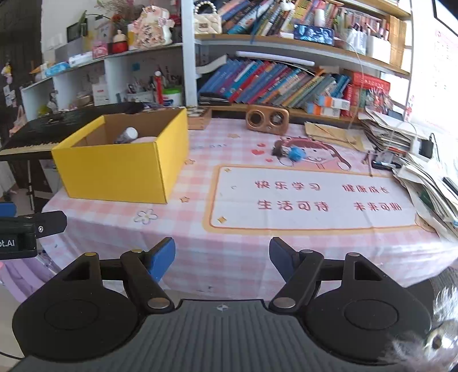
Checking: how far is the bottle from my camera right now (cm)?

46.9 centimetres.

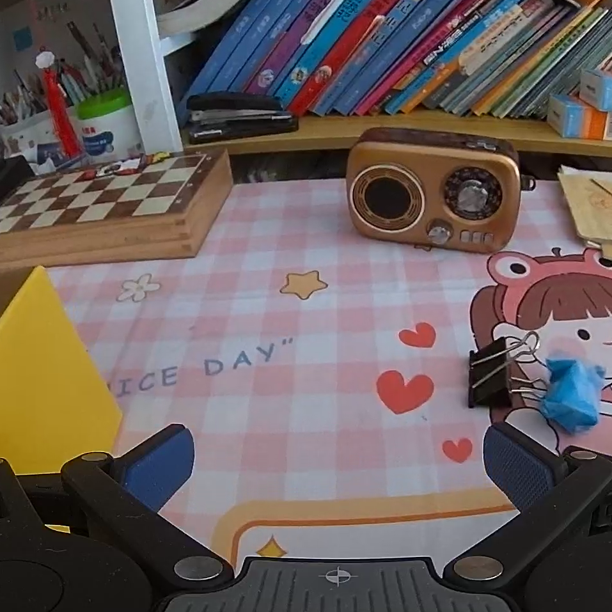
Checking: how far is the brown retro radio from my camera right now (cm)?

35.2 centimetres.

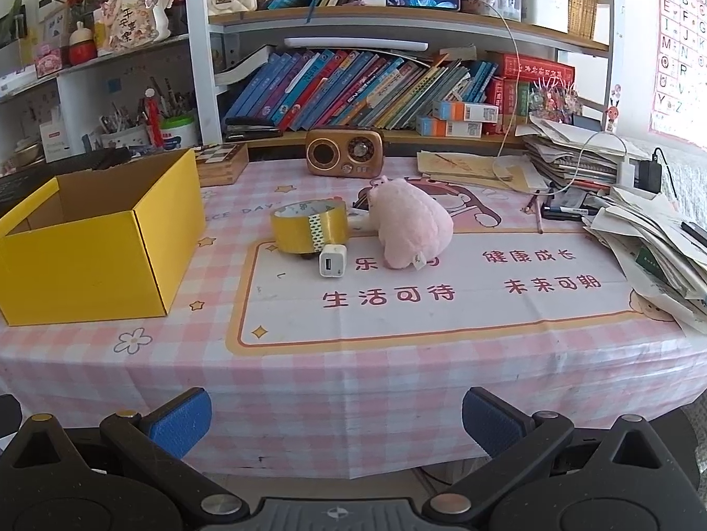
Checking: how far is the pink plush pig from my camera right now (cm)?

38.8 centimetres.

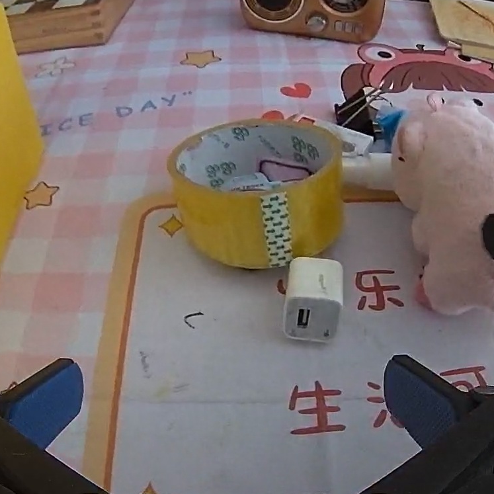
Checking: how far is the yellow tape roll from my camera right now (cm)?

21.6 centimetres.

